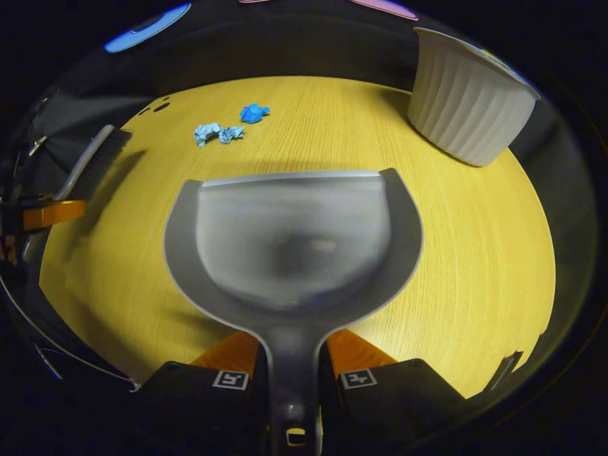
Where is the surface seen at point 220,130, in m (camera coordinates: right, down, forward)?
(-0.111, -0.153, 0.229)

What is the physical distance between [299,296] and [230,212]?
10.2 cm

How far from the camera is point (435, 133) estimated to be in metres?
0.218

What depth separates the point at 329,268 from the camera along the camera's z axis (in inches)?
6.20

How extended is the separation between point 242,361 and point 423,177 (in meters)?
0.265

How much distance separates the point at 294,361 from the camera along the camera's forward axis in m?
0.091

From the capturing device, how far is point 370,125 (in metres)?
0.258

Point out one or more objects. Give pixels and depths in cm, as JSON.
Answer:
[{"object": "dustpan", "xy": [294, 241], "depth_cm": 16.7}]

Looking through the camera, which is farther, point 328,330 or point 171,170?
point 171,170

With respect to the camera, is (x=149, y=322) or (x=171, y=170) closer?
(x=149, y=322)

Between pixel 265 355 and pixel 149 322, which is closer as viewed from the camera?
pixel 265 355

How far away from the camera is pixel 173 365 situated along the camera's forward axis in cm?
5.7

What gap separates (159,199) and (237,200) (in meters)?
0.113

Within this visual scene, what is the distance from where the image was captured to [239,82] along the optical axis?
0.365m

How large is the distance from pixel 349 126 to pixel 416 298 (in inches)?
10.19

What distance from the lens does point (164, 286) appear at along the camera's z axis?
0.495 feet

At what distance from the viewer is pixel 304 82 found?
34.9cm

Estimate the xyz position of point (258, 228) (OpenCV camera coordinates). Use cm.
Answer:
(-3.9, 0.1, 17.1)
